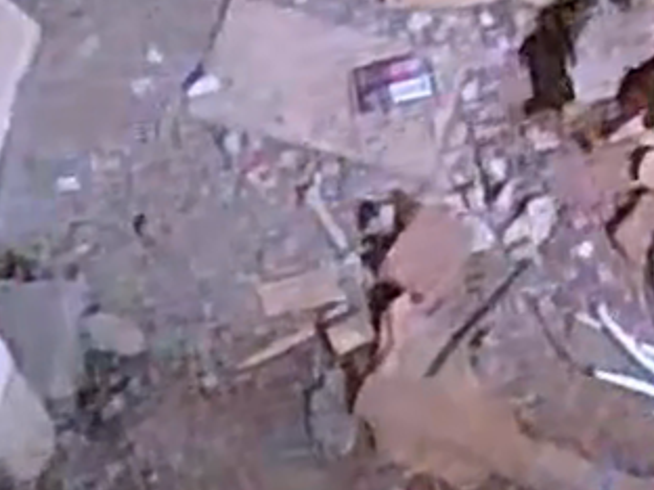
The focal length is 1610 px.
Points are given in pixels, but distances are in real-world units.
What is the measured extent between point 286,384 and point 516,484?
22.8cm

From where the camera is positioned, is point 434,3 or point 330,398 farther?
point 434,3

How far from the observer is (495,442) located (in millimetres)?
1436

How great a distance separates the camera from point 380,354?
1.464 metres

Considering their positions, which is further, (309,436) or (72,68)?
(72,68)

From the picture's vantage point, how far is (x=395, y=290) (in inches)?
59.10

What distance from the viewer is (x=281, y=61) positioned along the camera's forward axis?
1611 mm

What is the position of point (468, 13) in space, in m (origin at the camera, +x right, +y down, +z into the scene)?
(0.141, -0.231, 1.605)

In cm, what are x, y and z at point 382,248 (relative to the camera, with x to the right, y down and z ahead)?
(5.3, 0.3, 152.5)

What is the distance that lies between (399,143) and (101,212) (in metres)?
0.288

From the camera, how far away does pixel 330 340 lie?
1482 mm

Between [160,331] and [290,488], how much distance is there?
0.192 m

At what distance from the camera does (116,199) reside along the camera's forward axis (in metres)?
1.560

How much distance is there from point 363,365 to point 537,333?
16.3cm

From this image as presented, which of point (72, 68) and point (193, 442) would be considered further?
point (72, 68)

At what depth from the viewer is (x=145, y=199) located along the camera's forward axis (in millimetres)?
1555

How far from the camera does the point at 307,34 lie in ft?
5.334

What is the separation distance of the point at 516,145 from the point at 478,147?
1.46 inches

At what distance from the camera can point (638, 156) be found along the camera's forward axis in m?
1.506

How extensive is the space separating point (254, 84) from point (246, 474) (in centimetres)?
39.5

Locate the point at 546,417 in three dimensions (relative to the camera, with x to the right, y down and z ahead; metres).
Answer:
(0.197, 0.157, 1.440)
